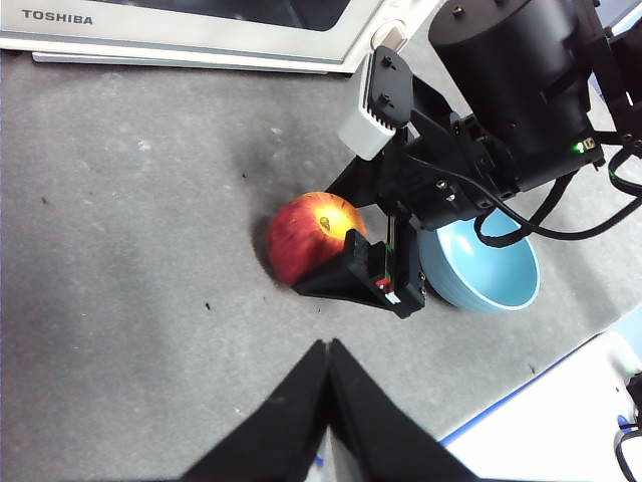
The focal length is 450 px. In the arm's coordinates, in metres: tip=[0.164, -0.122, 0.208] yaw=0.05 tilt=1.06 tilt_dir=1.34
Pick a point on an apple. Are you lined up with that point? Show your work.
Apple: at (312, 236)
Spot straight below the gripper: (182, 472)
Gap right in the image ≈ 0.049 m
Gap up in the image ≈ 0.141 m
Image right, in the arm's axes = (cos(yaw), sin(yaw)) = (cos(0.05), sin(0.05)) = (0.999, 0.050)
Image up, in the arm's axes = (-sin(yaw), cos(yaw)) = (-0.050, 0.999)
Move = gap right × image right + gap up × image up = 0.049 × (0.999, 0.050) + 0.141 × (-0.050, 0.999) = (0.042, 0.143) m
Target = tip + move = (0.164, -0.122) + (0.042, 0.143) = (0.206, 0.021) m
Distance to move = √(0.042² + 0.143²) = 0.149 m
Lined up (within 0.02 m)? 0.149 ≥ 0.02, so no
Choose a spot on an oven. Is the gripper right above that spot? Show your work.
Oven: at (192, 30)
Spot straight below the gripper: (182, 472)
Gap right in the image ≈ -0.063 m, after correcting for the viewing angle (in raw pixels, the point is right of the landing spot)
Gap up in the image ≈ 0.299 m
Image right, in the arm's axes = (cos(yaw), sin(yaw)) = (cos(0.05), sin(0.05)) = (0.999, 0.050)
Image up, in the arm's axes = (-sin(yaw), cos(yaw)) = (-0.050, 0.999)
Move = gap right × image right + gap up × image up = -0.063 × (0.999, 0.050) + 0.299 × (-0.050, 0.999) = (-0.078, 0.296) m
Target = tip + move = (0.164, -0.122) + (-0.078, 0.296) = (0.086, 0.174) m
Distance to move = √((-0.078)² + 0.296²) = 0.306 m
Lined up (within 0.02 m)? 0.306 ≥ 0.02, so no
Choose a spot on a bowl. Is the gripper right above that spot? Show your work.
Bowl: at (482, 265)
Spot straight below the gripper: (182, 472)
Gap right in the image ≈ 0.260 m
Gap up in the image ≈ 0.205 m
Image right, in the arm's axes = (cos(yaw), sin(yaw)) = (cos(0.05), sin(0.05)) = (0.999, 0.050)
Image up, in the arm's axes = (-sin(yaw), cos(yaw)) = (-0.050, 0.999)
Move = gap right × image right + gap up × image up = 0.260 × (0.999, 0.050) + 0.205 × (-0.050, 0.999) = (0.249, 0.218) m
Target = tip + move = (0.164, -0.122) + (0.249, 0.218) = (0.413, 0.096) m
Distance to move = √(0.249² + 0.218²) = 0.331 m
Lined up (within 0.02 m)? 0.331 ≥ 0.02, so no
